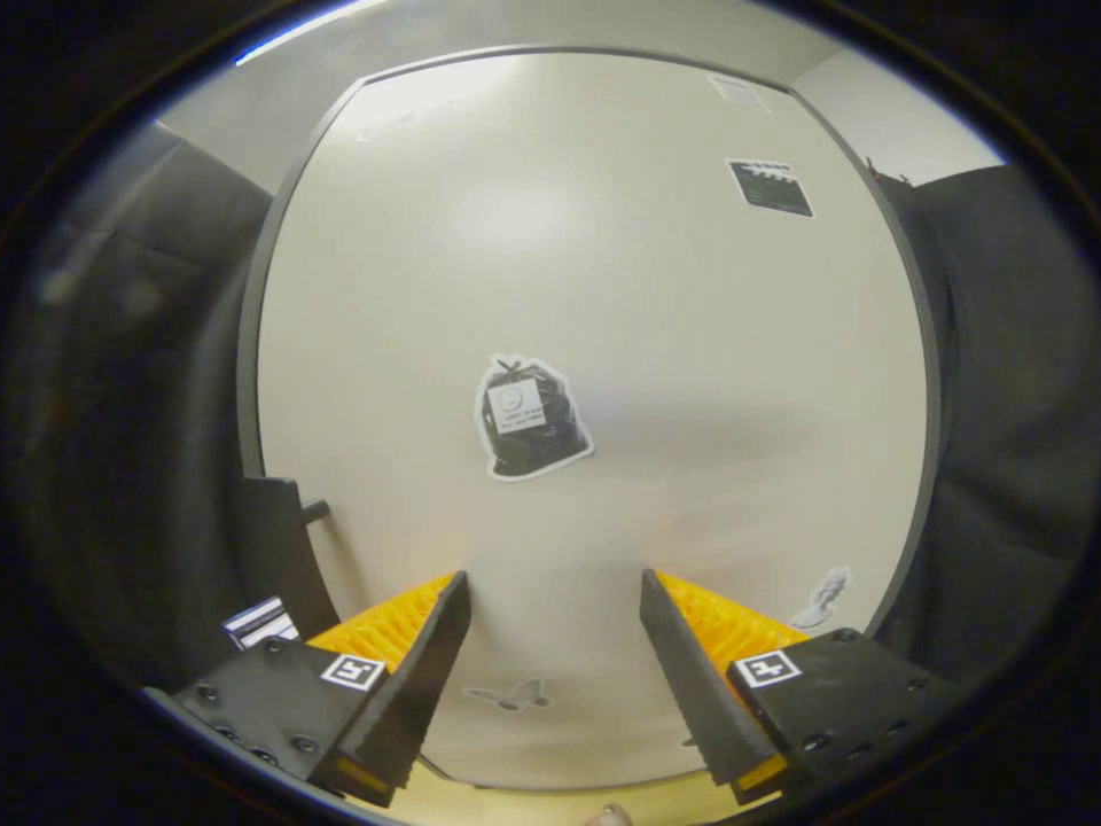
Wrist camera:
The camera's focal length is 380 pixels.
> is the dark bag-shaped sticker at x=535, y=434 over 60 mm wide
no
> how far away is the butterfly sticker at x=539, y=701 from the camera in this shot
(in millimeters) Number only.
152
